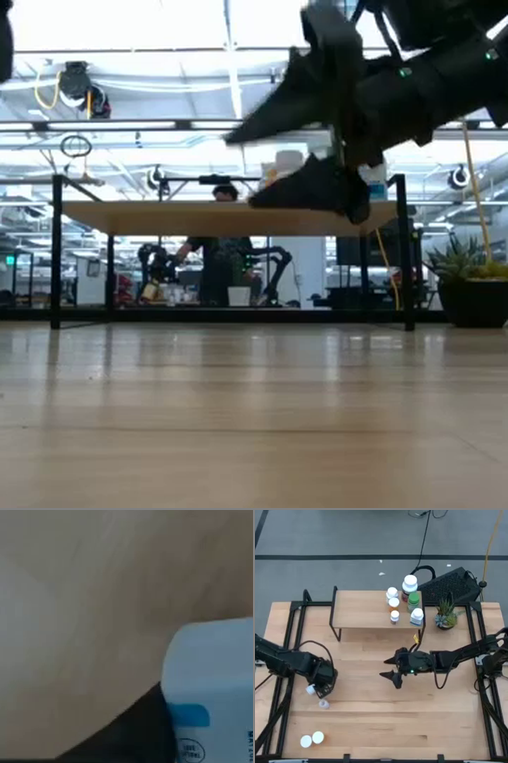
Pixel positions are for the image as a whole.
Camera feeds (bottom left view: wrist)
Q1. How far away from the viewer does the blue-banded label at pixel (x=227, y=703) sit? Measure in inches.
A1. 3.0 in

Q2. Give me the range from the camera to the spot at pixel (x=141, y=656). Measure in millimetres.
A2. 127 mm

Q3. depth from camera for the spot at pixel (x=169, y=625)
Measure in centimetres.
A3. 12.0 cm

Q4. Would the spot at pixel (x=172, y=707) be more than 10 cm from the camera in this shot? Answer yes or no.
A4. No

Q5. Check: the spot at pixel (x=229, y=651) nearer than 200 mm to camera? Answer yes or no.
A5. Yes

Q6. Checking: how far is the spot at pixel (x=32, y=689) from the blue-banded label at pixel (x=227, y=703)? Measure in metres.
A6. 0.089 m

